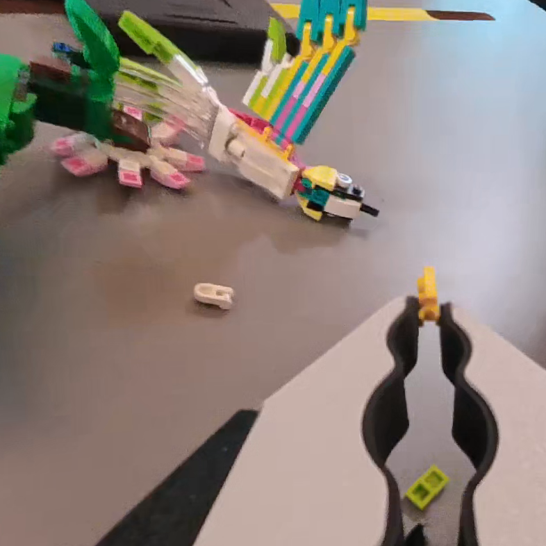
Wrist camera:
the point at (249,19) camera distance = 40.6 cm
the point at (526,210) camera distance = 34.2 cm
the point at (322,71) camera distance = 27.2 cm
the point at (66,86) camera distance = 26.6 cm
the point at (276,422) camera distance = 9.4 cm
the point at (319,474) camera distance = 8.1 cm
